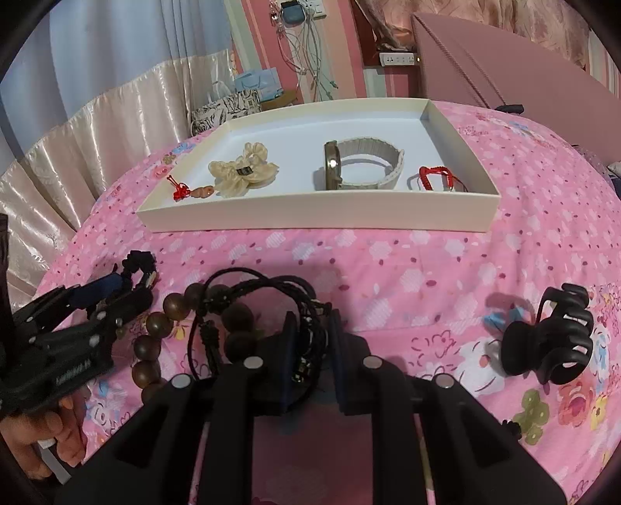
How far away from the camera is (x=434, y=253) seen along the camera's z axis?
0.459ft

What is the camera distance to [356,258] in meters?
0.150

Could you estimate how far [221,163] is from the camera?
23.1 centimetres

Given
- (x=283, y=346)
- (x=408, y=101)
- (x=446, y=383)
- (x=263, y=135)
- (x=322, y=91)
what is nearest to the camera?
(x=446, y=383)

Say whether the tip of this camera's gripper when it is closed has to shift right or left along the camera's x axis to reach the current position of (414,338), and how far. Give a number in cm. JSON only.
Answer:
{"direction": "right", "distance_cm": 5.1}

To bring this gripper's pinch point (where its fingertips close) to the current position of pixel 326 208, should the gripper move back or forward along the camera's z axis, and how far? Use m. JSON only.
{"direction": "forward", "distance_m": 0.029}

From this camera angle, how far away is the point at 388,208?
146 mm

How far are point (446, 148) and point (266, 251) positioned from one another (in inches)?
8.18

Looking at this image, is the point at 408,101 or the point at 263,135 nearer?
the point at 408,101

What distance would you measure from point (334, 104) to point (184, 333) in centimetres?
33.8

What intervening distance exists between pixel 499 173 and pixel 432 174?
78 mm

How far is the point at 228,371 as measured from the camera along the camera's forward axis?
6.9 centimetres

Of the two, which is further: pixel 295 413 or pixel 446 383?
pixel 295 413

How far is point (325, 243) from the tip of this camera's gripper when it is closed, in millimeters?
57

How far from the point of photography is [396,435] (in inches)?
1.75

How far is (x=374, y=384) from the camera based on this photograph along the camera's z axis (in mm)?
67

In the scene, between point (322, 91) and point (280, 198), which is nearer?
point (280, 198)

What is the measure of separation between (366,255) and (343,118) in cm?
25.7

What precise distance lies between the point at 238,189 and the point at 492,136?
319mm

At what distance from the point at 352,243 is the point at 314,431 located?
11.7 cm

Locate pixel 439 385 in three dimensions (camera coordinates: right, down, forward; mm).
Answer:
(41, 42, 61)

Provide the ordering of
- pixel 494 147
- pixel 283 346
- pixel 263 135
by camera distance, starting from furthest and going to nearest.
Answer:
pixel 263 135
pixel 494 147
pixel 283 346

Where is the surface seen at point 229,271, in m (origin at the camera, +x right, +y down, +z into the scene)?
(-0.059, 0.012, 0.165)

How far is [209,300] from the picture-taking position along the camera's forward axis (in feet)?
0.443

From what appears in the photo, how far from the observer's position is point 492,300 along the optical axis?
0.108m

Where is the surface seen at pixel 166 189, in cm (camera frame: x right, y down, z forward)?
(-17.6, -7.9, 24.4)

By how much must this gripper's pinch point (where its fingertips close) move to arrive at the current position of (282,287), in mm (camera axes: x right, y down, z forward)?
(-17, -18, 6)
